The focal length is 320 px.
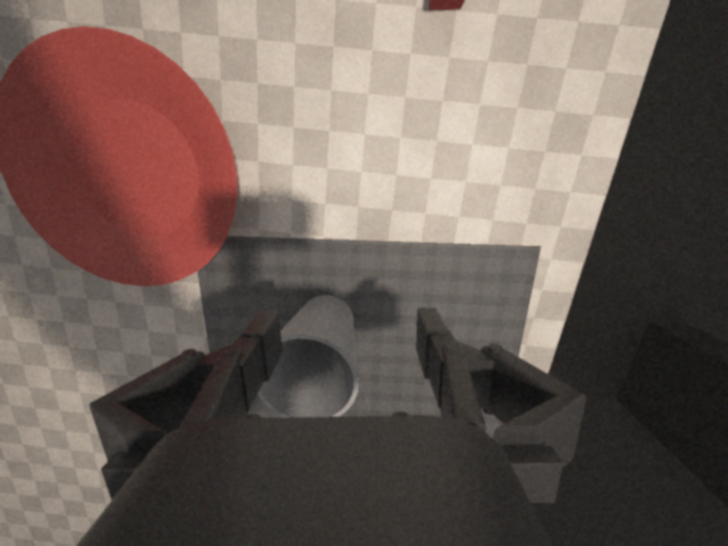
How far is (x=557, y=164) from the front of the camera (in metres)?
0.247

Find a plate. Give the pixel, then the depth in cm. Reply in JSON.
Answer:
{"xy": [116, 156], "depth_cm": 25.5}

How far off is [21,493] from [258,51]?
580 mm

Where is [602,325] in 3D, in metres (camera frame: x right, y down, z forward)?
(0.974, 0.216, 1.291)

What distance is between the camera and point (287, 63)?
0.234 meters

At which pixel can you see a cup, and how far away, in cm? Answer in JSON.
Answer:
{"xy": [315, 364], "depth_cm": 27.1}

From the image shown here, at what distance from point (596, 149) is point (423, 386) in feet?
0.820

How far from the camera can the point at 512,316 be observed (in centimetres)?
28.7

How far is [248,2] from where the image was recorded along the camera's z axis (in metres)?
0.223

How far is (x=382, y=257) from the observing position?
275mm

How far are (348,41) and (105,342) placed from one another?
355 mm

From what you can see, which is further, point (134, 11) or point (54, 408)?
point (54, 408)

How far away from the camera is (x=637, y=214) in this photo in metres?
1.149

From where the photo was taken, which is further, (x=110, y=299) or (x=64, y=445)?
(x=64, y=445)

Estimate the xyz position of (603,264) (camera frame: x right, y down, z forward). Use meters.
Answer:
(0.918, -0.033, 1.212)

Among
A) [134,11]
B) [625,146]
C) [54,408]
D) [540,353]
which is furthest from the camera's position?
[625,146]

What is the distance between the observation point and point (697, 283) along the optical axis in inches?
48.00

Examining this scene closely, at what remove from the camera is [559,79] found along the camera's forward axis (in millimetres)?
229

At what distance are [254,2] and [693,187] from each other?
5.008ft
